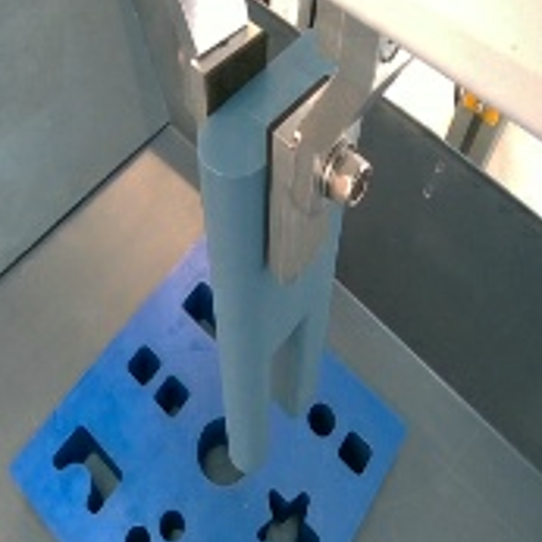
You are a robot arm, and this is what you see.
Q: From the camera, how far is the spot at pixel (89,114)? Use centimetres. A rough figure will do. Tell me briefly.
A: 54cm, roughly.
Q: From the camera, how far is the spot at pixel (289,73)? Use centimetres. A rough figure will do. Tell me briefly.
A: 13cm, roughly.
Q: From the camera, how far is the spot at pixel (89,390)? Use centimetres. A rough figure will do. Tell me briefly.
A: 39cm, roughly.
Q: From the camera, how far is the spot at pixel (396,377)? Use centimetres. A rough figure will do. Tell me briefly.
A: 48cm, roughly.
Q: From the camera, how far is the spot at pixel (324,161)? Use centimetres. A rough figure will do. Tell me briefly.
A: 11cm, roughly.
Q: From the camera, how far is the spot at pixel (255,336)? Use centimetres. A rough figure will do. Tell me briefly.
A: 16cm, roughly.
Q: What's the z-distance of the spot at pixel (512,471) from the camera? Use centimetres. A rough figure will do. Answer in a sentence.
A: The spot at pixel (512,471) sits about 45cm away.
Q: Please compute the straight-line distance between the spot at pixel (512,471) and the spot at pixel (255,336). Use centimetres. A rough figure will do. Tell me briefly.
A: Looks like 39cm.
